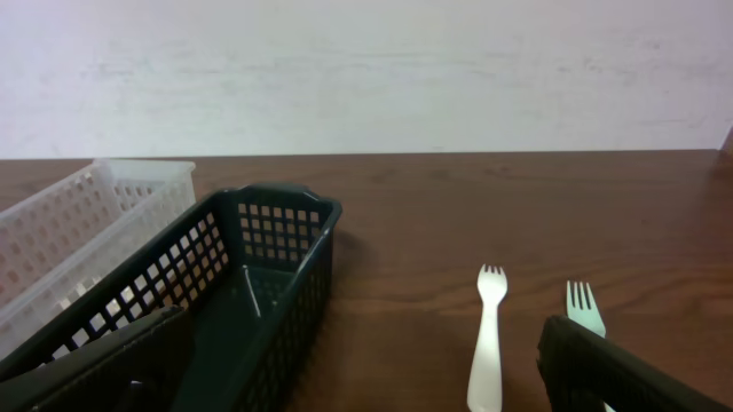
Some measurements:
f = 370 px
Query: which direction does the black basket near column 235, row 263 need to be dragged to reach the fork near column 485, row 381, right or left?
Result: right
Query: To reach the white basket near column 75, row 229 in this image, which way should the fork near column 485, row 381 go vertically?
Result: up
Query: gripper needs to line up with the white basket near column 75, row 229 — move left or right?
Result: left
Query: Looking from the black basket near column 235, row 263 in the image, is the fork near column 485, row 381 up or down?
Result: down
